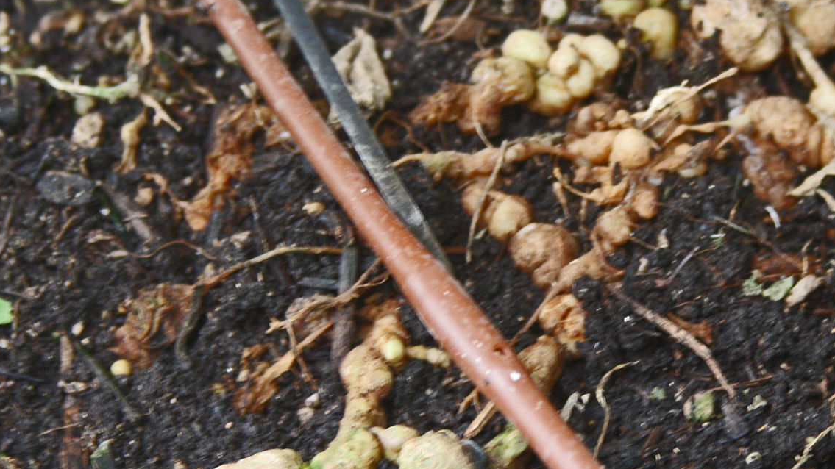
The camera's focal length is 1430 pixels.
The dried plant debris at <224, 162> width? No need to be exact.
Roughly 14 millimeters.
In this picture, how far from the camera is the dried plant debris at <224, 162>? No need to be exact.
About 427 millimeters from the camera.
